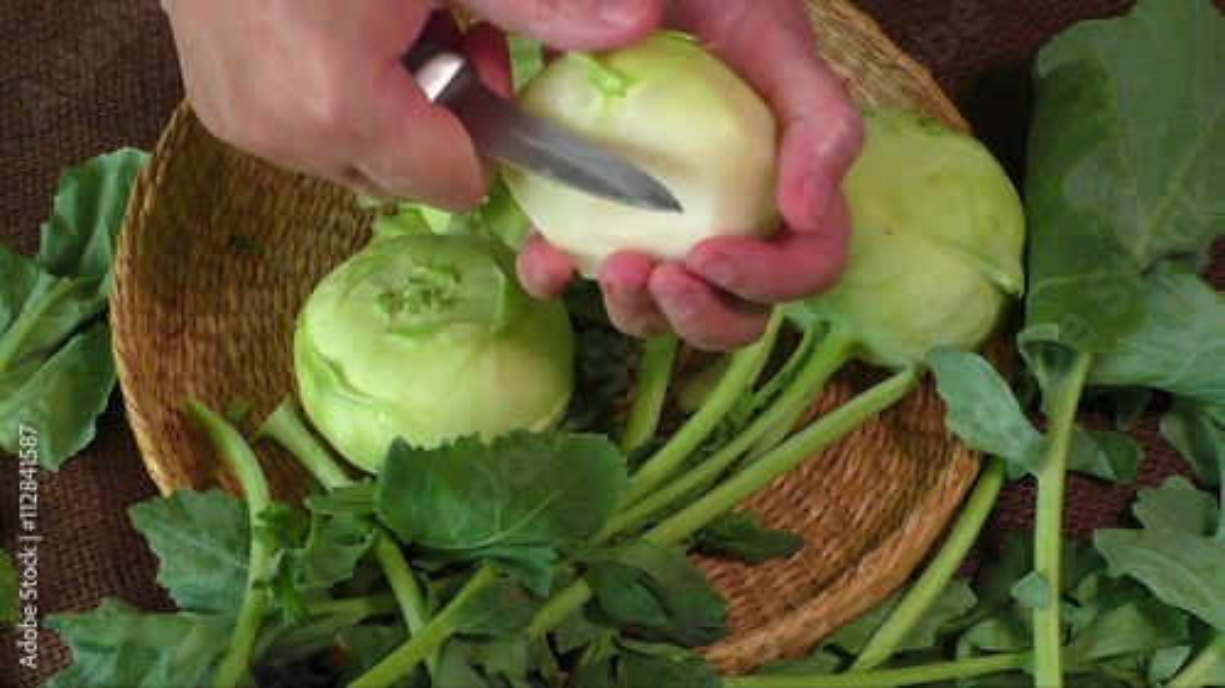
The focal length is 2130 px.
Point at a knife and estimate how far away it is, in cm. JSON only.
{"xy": [530, 135], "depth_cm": 58.0}
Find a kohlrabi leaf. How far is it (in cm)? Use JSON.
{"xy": [501, 490], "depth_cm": 62.8}
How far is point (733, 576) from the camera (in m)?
0.729
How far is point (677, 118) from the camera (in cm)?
59.2
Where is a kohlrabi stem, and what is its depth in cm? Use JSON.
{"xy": [743, 486], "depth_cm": 70.6}
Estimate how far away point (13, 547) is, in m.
0.761
